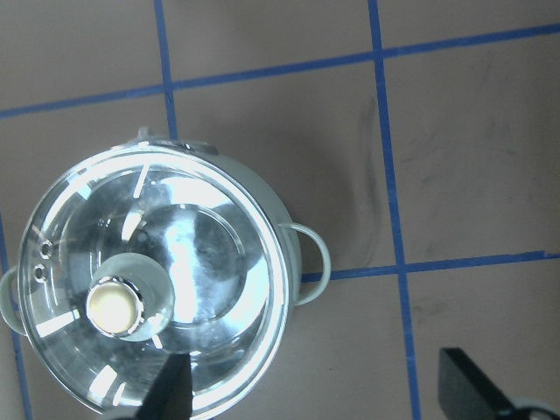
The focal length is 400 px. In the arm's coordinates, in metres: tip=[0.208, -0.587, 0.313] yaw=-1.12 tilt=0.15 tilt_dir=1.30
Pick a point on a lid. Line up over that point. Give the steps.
Lid: pixel (150, 200)
Going straight down, the gripper lands at: (322, 275)
Gap right in the image ≈ -0.160 m
Gap up in the image ≈ 0.071 m
Image right, in the arm's axes = (cos(yaw), sin(yaw)) = (cos(-1.12), sin(-1.12)) = (0.436, -0.900)
Image up, in the arm's axes = (-sin(yaw), cos(yaw)) = (0.900, 0.436)
Move = gap right × image right + gap up × image up = -0.160 × (0.436, -0.900) + 0.071 × (0.900, 0.436) = (-0.006, 0.175) m
Goal = tip + move = (0.208, -0.587) + (-0.006, 0.175) = (0.202, -0.412) m
Distance to move = √((-0.006)² + 0.175²) = 0.175 m
Lined up to begin with (within 0.02 m)? 0.175 ≥ 0.02, so no
